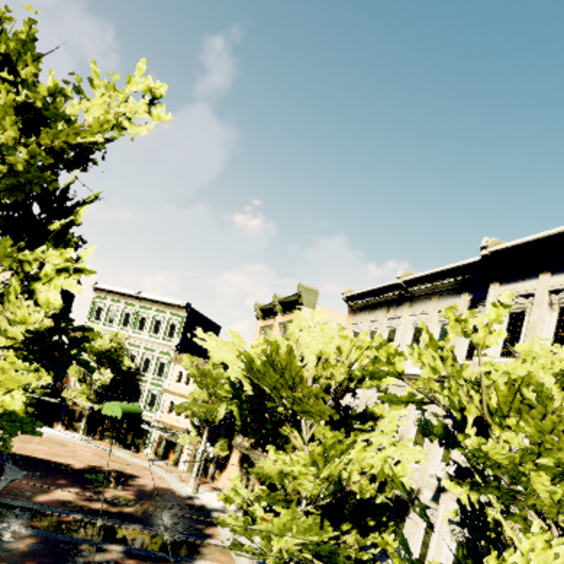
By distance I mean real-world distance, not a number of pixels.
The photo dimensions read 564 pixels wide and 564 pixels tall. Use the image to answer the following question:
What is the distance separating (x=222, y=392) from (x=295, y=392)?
2237 mm

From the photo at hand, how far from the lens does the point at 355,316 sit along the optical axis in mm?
24279

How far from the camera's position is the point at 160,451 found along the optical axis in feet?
127

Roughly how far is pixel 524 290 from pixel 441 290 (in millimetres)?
4183

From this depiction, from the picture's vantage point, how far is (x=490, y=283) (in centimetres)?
1564

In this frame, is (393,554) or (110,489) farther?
(110,489)

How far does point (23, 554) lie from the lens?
15.1m

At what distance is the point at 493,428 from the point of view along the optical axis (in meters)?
6.66

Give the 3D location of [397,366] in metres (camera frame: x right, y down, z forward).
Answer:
(1.71, 1.32, 7.16)

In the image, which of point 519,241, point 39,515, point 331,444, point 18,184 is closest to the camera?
point 18,184

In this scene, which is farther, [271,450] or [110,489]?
[110,489]

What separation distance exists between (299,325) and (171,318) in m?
27.6

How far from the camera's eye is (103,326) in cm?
4318

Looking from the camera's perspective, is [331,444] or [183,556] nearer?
[331,444]

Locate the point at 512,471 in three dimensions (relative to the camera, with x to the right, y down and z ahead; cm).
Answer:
(276, 233, 571)

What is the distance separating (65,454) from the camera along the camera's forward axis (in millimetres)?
31617

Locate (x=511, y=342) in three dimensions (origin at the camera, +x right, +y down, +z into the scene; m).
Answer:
(6.50, 1.89, 14.20)

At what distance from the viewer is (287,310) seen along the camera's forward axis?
33.8 meters

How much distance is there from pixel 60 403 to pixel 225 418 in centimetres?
1654

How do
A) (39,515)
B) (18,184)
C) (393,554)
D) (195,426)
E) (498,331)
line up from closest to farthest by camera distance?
(498,331)
(393,554)
(18,184)
(39,515)
(195,426)

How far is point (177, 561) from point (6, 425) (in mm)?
11225

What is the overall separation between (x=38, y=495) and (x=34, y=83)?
783 inches

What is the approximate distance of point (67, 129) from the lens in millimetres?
13578
